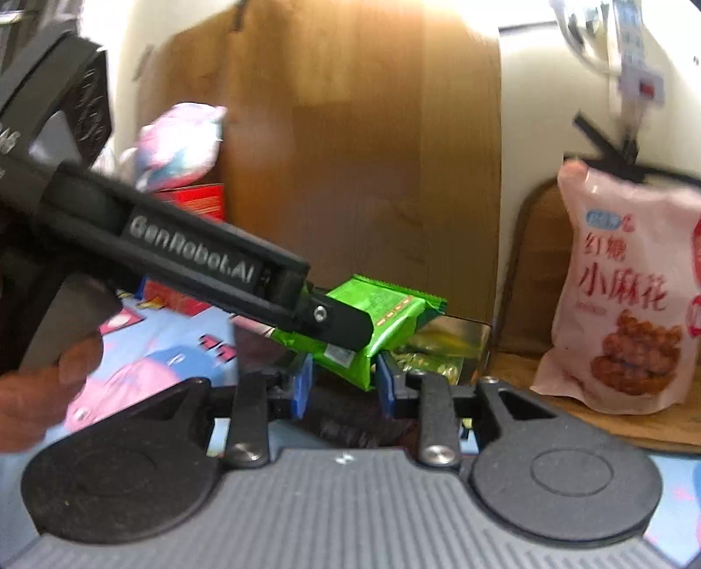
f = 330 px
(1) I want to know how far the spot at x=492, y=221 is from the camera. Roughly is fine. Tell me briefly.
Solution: Roughly 32 cm.
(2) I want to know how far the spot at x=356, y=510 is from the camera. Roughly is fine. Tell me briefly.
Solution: Roughly 4 cm.
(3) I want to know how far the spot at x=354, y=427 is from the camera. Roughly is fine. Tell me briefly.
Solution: Roughly 22 cm.
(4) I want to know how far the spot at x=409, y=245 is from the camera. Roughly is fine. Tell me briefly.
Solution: Roughly 38 cm.
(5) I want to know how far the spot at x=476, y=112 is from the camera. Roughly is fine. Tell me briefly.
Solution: Roughly 28 cm.
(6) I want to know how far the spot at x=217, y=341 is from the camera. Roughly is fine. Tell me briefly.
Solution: Roughly 39 cm.
